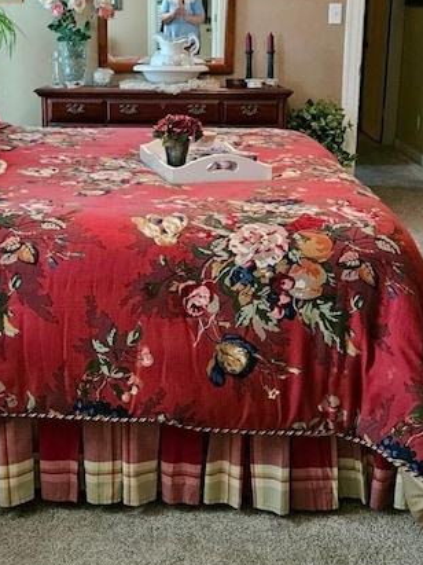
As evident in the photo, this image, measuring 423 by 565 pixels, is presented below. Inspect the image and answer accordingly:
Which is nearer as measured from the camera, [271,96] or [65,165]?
[65,165]

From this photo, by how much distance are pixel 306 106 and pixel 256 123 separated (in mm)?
427

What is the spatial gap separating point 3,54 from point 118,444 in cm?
356

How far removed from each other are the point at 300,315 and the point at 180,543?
2.05ft

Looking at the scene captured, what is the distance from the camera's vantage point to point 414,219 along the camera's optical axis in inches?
202

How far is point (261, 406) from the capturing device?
1.92 meters

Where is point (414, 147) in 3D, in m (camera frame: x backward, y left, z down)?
(-7.16, -1.78, -1.19)

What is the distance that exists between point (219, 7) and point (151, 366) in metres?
3.48

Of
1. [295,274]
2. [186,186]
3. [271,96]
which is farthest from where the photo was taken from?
[271,96]

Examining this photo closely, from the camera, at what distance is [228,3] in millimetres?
4827

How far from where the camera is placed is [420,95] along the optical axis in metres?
6.95

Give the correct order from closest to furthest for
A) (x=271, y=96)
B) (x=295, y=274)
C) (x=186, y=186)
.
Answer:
(x=295, y=274), (x=186, y=186), (x=271, y=96)

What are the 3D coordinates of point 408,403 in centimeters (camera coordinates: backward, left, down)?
(-184, -44, 27)

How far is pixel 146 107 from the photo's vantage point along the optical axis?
459cm

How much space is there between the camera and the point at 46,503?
2133mm

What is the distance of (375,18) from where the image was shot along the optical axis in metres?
7.98

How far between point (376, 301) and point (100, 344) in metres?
0.64

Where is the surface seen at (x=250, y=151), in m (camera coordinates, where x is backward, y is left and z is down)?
(-2.91, -0.14, -0.47)

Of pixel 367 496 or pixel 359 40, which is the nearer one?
pixel 367 496

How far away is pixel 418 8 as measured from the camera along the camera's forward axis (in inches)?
277

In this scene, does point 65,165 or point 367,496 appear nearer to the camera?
point 367,496

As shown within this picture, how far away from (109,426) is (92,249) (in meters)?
0.46

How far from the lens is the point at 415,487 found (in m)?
1.91
